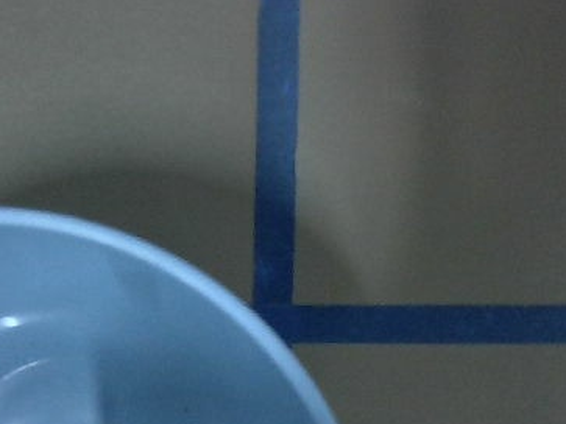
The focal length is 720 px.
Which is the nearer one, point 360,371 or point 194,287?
point 194,287

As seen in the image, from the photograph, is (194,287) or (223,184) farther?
(223,184)

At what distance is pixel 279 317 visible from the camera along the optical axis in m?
0.18

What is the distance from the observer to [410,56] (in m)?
0.17

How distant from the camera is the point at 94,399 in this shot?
17.0 cm

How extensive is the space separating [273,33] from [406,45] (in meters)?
0.03

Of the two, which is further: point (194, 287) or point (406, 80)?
point (406, 80)

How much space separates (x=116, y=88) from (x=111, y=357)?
64 millimetres

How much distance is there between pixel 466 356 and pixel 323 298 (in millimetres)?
38

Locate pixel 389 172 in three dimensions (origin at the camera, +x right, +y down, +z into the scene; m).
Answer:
(0.025, -0.009, 0.175)

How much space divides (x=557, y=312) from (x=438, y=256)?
32 mm

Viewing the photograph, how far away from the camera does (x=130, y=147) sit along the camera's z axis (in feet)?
0.57

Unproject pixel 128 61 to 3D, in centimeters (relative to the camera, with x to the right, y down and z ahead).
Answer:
(-3.6, -3.5, 17.2)

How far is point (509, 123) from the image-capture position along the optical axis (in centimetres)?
17.6

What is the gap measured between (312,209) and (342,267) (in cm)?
1.6

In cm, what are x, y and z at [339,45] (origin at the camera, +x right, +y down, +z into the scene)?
(1.3, -3.8, 17.3)

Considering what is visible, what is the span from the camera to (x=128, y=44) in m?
0.17

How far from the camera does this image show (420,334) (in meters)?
0.18

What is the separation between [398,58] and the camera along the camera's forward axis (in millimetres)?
174

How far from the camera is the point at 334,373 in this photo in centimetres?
17.6

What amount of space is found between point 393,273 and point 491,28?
0.06m
